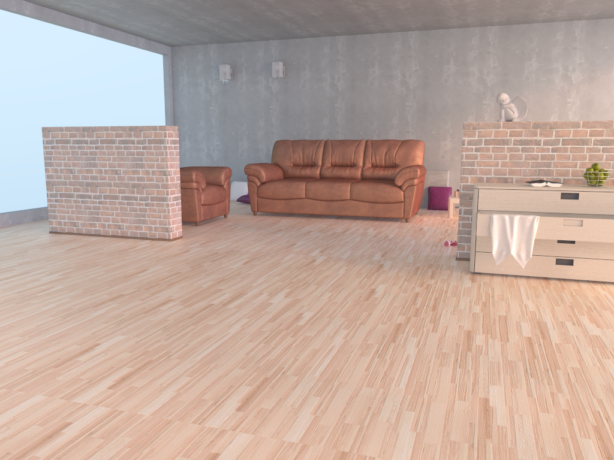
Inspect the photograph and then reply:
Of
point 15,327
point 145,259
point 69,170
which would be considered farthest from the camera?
point 69,170

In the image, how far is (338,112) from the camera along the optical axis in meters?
7.97

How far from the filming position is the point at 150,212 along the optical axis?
497 centimetres

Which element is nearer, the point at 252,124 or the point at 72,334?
the point at 72,334

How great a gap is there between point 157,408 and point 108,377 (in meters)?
0.36

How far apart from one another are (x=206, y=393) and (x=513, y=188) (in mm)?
2509

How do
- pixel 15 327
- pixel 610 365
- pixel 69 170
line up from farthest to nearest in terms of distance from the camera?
1. pixel 69 170
2. pixel 15 327
3. pixel 610 365

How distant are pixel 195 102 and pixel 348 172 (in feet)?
10.7

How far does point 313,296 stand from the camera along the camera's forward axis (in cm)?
315

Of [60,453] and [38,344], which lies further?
[38,344]

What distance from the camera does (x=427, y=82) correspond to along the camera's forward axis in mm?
7497

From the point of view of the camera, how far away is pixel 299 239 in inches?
199

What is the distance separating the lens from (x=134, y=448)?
156 centimetres

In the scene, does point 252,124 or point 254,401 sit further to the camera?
point 252,124

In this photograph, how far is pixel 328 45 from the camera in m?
7.86

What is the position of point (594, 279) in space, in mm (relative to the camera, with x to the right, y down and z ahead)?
(1861, 320, 3442)

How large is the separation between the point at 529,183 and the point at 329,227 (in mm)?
2514

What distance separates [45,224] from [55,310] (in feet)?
11.6

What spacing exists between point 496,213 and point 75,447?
302 cm

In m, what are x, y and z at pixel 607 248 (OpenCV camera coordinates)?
(1.92, 0.12, 3.39)

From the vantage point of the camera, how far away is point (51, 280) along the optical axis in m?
3.52

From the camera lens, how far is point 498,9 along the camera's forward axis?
246 inches

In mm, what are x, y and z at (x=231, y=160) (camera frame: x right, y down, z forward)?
(-1221, -1124, 8631)
